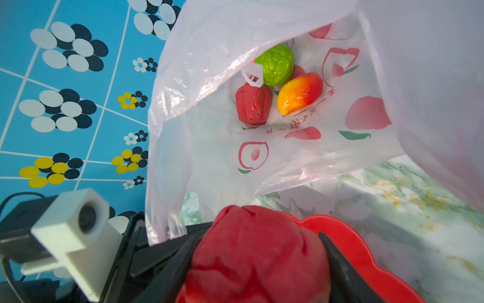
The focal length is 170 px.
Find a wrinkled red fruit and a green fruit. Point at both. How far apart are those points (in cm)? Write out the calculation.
Wrinkled red fruit: at (252, 97), depth ≈ 31.7 cm
Green fruit: at (276, 60), depth ≈ 28.7 cm
Gap in the image plane ≈ 6.4 cm
Depth gap = 31.7 − 28.7 = 3.0 cm
Straight-line distance = √(gap in the image plane² + depth gap²) = √(6.4² + 3.0²) = 7.1 cm
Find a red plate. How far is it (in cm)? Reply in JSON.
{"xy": [395, 292], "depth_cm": 16.9}
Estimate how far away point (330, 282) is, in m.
0.07
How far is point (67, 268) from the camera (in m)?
0.12
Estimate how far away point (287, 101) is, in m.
0.28
